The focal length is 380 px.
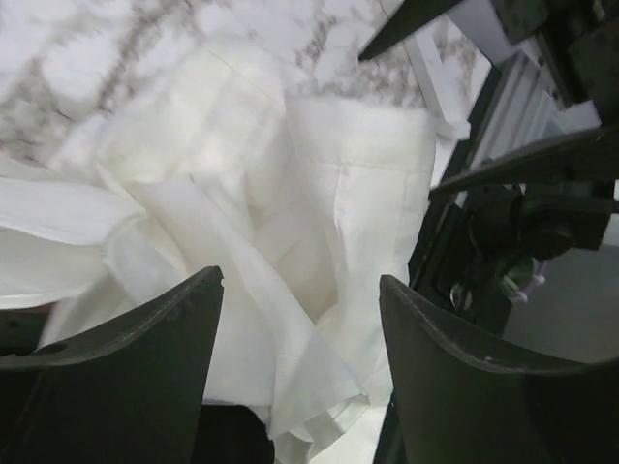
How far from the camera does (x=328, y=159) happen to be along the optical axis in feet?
0.618

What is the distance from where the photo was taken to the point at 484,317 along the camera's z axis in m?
0.426

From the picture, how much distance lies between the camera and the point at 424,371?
0.084 m

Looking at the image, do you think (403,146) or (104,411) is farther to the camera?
(403,146)

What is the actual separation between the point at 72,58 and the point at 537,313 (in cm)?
55.2

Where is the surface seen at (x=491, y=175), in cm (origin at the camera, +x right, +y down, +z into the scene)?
(9.4, -2.9, 19.5)

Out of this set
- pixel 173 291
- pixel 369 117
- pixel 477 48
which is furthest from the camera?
pixel 477 48

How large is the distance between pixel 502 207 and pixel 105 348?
40.3cm

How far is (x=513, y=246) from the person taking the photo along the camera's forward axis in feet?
1.268

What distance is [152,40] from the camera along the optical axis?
0.326 meters

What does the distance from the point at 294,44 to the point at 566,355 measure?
49.8 centimetres

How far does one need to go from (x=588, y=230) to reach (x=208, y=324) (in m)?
0.334

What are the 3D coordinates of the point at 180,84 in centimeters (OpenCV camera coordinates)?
(-10.9, -12.5, 32.2)

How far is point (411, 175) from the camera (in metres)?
0.193

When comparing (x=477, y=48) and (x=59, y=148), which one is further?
(x=477, y=48)

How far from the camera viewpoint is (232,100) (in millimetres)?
322

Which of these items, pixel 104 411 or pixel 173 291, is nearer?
pixel 104 411

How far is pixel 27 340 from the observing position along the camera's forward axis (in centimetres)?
23.2

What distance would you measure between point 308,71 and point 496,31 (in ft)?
1.125

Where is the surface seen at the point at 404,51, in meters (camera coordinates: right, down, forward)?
(0.116, -0.220, 0.462)

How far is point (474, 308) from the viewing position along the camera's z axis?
16.51 inches

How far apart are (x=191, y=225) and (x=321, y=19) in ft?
0.998

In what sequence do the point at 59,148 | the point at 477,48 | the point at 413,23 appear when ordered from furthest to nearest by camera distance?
the point at 477,48
the point at 59,148
the point at 413,23
